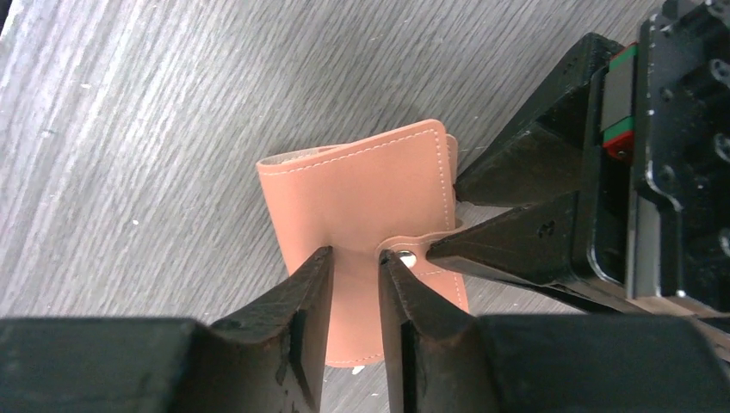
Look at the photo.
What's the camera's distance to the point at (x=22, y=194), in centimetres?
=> approximately 13.7 centimetres
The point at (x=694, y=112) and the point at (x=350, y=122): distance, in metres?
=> approximately 0.105 metres
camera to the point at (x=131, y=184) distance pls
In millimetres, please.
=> approximately 143 millimetres
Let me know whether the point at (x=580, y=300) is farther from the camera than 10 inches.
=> nope
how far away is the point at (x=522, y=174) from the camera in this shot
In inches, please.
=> approximately 5.4 inches
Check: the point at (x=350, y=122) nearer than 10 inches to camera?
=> yep
